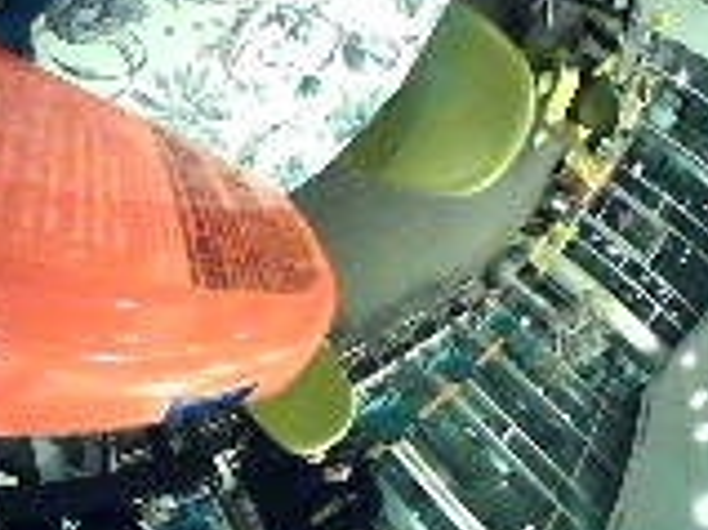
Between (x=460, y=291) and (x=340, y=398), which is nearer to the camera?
(x=340, y=398)

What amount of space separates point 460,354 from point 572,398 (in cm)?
156.3

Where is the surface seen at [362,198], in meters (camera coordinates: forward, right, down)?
(1.914, 0.057, -0.383)

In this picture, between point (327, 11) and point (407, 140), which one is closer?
point (327, 11)

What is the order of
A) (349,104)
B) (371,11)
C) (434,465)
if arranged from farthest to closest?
(434,465), (349,104), (371,11)

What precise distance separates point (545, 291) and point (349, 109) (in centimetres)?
452.1

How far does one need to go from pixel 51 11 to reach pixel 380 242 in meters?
2.247

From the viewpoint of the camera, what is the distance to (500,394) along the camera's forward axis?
12.527 ft

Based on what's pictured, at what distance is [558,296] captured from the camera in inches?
158.53

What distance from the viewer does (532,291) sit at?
4085 mm

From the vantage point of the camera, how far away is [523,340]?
3.950m

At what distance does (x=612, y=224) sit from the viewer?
3831mm

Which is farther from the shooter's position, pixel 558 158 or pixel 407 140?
pixel 558 158

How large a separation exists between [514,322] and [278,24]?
14.409 feet

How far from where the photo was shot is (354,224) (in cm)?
200.1

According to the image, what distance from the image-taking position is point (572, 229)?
4.097 m

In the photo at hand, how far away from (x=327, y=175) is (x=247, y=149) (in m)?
1.332

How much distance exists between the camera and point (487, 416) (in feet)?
12.357

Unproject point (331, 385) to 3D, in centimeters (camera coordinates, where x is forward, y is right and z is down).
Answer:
(148.3, -8.9, 54.1)

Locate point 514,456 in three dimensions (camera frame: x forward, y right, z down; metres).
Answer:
(3.531, 1.897, 2.257)

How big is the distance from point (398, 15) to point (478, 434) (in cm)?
431.6

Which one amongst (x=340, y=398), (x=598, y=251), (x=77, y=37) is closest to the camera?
(x=77, y=37)

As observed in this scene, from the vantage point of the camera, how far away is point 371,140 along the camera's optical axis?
80.9 centimetres
